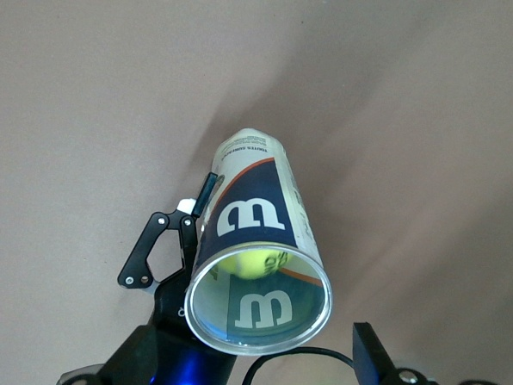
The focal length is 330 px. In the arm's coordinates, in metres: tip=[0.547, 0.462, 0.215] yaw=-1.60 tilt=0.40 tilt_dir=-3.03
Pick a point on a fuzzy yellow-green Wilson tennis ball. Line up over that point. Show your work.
Fuzzy yellow-green Wilson tennis ball: pixel (251, 264)
Going straight down, the gripper lands at: (254, 263)
Error right in the picture ≈ -0.001 m
Error up in the picture ≈ -0.002 m
Picture right, in the arm's axes = (cos(yaw), sin(yaw)) = (cos(-1.60), sin(-1.60)) = (-0.029, -1.000)
Picture up, in the arm's axes = (-sin(yaw), cos(yaw)) = (1.000, -0.029)
Move = error right × picture right + error up × picture up = -0.001 × (-0.029, -1.000) + (-0.002) × (1.000, -0.029) = (-0.002, 0.001) m
Goal = tip + move = (0.547, 0.462) + (-0.002, 0.001) = (0.545, 0.463) m
Distance to move = √((-0.002)² + 0.001²) = 0.002 m
Lined up before the move (within 0.02 m)? 0.002 < 0.02, so yes
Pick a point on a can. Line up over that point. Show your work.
Can: pixel (259, 296)
Going straight down, the gripper lands at: (254, 263)
Error right in the picture ≈ 0.002 m
Error up in the picture ≈ -0.017 m
Picture right, in the arm's axes = (cos(yaw), sin(yaw)) = (cos(-1.60), sin(-1.60)) = (-0.029, -1.000)
Picture up, in the arm's axes = (-sin(yaw), cos(yaw)) = (1.000, -0.029)
Move = error right × picture right + error up × picture up = 0.002 × (-0.029, -1.000) + (-0.017) × (1.000, -0.029) = (-0.017, -0.002) m
Goal = tip + move = (0.547, 0.462) + (-0.017, -0.002) = (0.530, 0.460) m
Distance to move = √((-0.017)² + (-0.002)²) = 0.017 m
Lined up before the move (within 0.02 m)? 0.017 < 0.02, so yes
